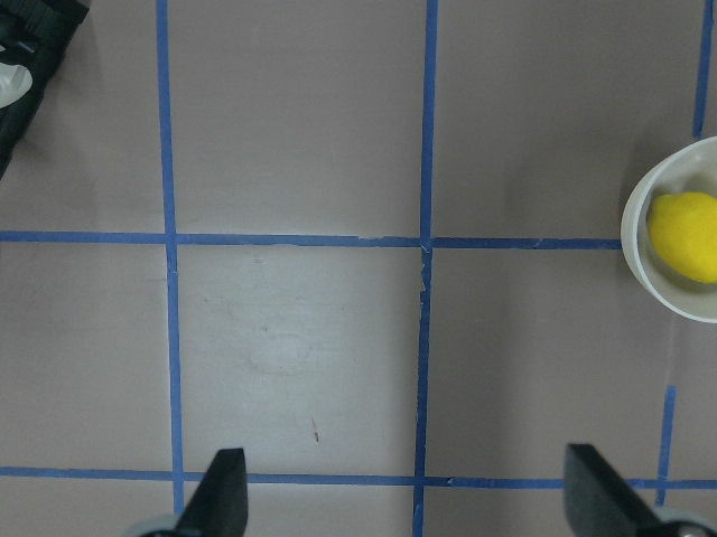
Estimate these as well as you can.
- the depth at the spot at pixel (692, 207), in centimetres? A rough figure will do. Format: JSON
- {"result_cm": 45}
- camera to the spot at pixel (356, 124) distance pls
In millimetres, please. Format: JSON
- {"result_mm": 475}
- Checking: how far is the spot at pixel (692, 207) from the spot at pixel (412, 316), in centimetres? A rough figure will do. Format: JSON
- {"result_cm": 26}
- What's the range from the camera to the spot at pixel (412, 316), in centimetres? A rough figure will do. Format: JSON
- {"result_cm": 50}
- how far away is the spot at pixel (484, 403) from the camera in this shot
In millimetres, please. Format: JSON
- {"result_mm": 518}
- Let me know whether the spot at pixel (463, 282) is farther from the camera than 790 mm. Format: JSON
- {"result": false}
